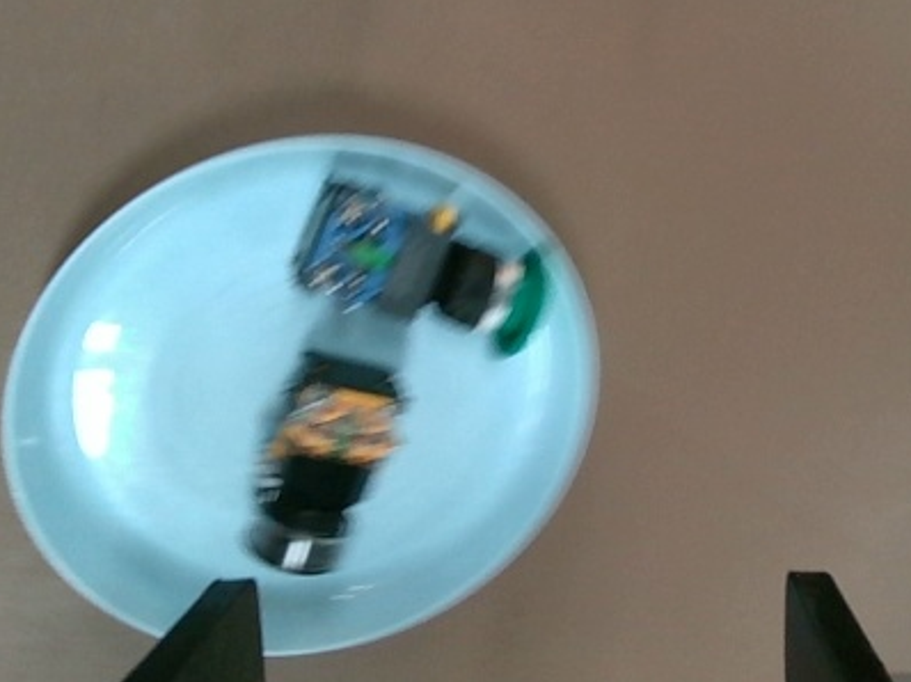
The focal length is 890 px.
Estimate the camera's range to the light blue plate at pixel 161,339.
28.1 cm.
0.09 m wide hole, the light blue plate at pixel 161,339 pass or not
No.
